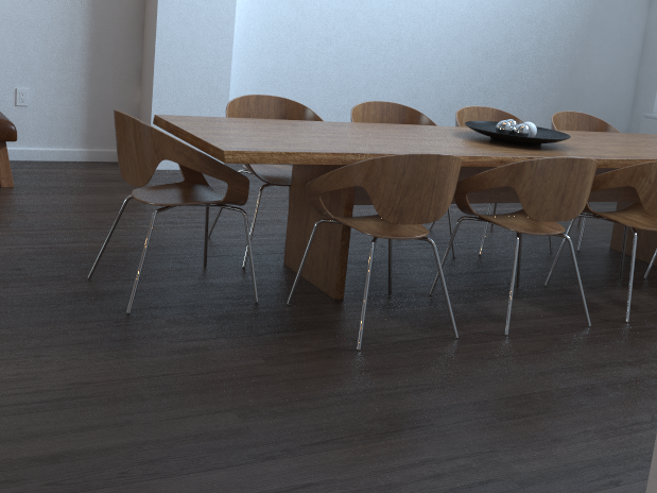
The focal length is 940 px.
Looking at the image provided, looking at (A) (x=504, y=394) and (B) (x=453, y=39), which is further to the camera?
(B) (x=453, y=39)

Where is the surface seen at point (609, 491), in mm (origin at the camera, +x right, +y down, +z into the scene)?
(887, 772, 2944)

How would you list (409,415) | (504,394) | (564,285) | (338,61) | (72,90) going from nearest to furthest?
(409,415) < (504,394) < (564,285) < (72,90) < (338,61)

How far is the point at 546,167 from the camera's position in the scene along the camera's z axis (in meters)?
4.17

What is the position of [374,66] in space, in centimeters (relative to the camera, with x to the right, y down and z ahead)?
(40, -157, 815)

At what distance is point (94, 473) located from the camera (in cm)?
281

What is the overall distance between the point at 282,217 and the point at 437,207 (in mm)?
2233

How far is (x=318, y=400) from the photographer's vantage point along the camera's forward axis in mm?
3429

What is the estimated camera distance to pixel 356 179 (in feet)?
12.8

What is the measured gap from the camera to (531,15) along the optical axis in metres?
8.75

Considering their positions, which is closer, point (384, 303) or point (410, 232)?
point (410, 232)

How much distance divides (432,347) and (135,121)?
1588 millimetres

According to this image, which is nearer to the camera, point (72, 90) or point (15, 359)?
point (15, 359)

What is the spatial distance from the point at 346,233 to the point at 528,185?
0.89m

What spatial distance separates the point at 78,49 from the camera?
701 centimetres

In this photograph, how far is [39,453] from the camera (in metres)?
2.89

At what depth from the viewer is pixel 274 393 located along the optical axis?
345 cm

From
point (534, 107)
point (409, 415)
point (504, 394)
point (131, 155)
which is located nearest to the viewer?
point (409, 415)

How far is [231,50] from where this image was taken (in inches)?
284

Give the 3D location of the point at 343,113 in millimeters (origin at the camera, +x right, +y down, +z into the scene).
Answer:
(130, -1156, 8144)

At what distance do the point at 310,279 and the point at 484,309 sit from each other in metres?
0.89

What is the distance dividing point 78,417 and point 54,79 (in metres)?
4.41

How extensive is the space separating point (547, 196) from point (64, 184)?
11.6 ft
